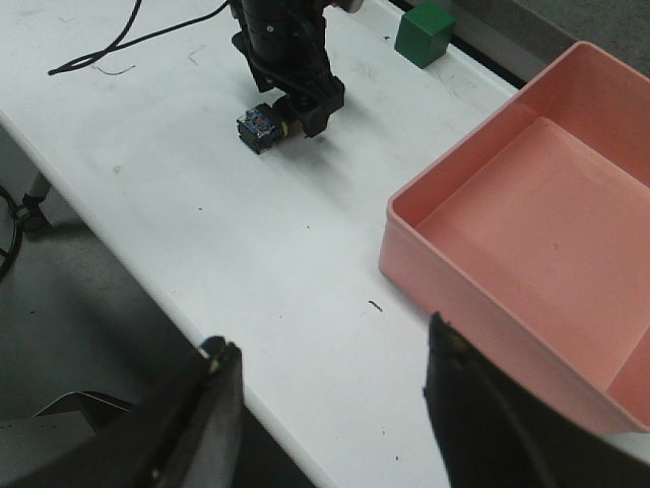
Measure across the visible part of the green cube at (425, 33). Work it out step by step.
True size ≈ 6.9 cm
Endpoints: (401, 17), (446, 48)
Size in the image = √((446 - 401)² + (48 - 17)²) = 55 px
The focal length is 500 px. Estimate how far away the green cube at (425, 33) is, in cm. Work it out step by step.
Distance from the camera = focal length · true size / size in the image = 500 · 6.9 / 55 = 62.7 cm
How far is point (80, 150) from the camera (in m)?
0.507
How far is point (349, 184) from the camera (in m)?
0.523
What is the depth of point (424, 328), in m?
0.448
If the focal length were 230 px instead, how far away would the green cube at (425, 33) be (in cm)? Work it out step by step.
Distance from the camera = focal length · true size / size in the image = 230 · 6.9 / 55 = 28.9 cm
